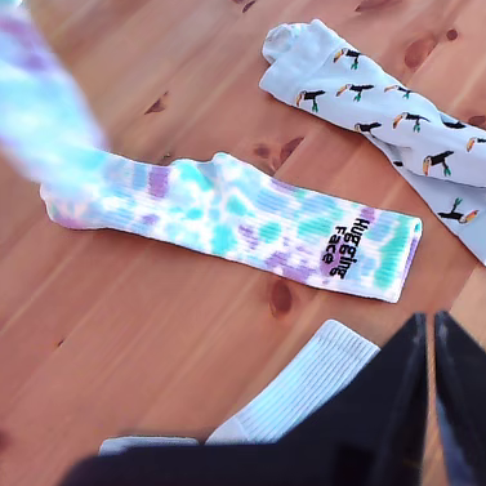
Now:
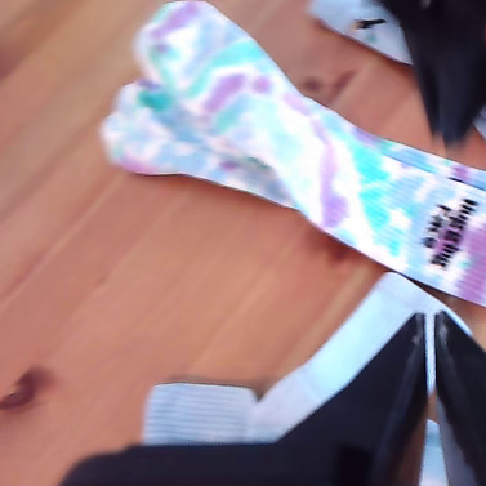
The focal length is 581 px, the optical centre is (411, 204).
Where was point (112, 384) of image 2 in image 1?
[67, 439]
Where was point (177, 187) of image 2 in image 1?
[136, 249]
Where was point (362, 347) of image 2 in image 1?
[299, 390]
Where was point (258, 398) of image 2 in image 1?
hidden
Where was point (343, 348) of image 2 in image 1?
[280, 392]
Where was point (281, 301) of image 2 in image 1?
[228, 352]
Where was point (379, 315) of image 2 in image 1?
[317, 359]
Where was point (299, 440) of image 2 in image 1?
on the gripper
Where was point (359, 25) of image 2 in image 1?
[303, 96]
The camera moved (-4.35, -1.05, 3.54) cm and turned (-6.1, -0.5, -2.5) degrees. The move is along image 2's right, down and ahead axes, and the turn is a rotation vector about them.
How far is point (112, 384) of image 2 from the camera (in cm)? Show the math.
Same point in image 1: (67, 439)
Lens distortion: small
Corrected for the turn = (67, 439) rotated by (6.1, 0.5, 2.5) degrees = (77, 355)
Shift in x = 77 - 112 = -35 px
Pixels from centre = 77 - 411 = -334 px
Depth = (focal length · move right - pixels from centre · move ahead) / shift = (581 · (-4.35) - (-334) · 3.54) / (-35) = (-2527.35 - (-1182.36)) / (-35) = -1344.99 / (-35) = 38.4 cm
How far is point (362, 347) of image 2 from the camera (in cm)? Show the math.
Same point in image 1: (299, 390)
Lens distortion: small
Corrected for the turn = (299, 390) rotated by (6.1, 0.5, 2.5) degrees = (301, 319)
Shift in x = 301 - 362 = -61 px
Pixels from centre = 301 - 411 = -110 px
Depth = (focal length · move right - pixels from centre · move ahead) / shift = (581 · (-4.35) - (-110) · 3.54) / (-61) = (-2527.35 - (-389.4)) / (-61) = -2137.95 / (-61) = 35.0 cm
